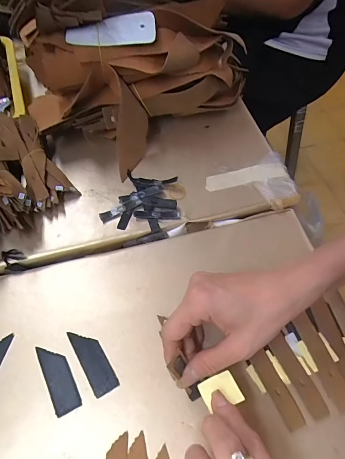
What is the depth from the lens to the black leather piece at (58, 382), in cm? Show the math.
Edge pixels: (37, 347), (60, 417)
Physical span across the view ≈ 6.7 cm
Span in pixels = √((60 - 37)² + (417 - 347)²) = 74 px
Focal length ≈ 330 px
Distance = focal length × physical span / span in pixels = 330 × 6.7 / 74 = 29.9 cm
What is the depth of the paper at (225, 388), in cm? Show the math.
Edge pixels: (203, 401), (237, 384)
Physical span across the view ≈ 2.9 cm
Span in pixels = √((237 - 203)² + (401 - 384)²) = 38 px
Distance = focal length × physical span / span in pixels = 330 × 2.9 / 38 = 25.2 cm
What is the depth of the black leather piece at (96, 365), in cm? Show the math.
Edge pixels: (68, 331), (99, 398)
Physical span across the view ≈ 6.8 cm
Span in pixels = √((99 - 68)² + (398 - 331)²) = 74 px
Distance = focal length × physical span / span in pixels = 330 × 6.8 / 74 = 30.3 cm
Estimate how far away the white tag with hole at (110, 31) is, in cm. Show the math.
Edge pixels: (65, 35), (156, 26)
Physical span across the view ≈ 10.9 cm
Span in pixels = √((156 - 65)² + (35 - 26)²) = 91 px
Distance = focal length × physical span / span in pixels = 330 × 10.9 / 91 = 39.5 cm
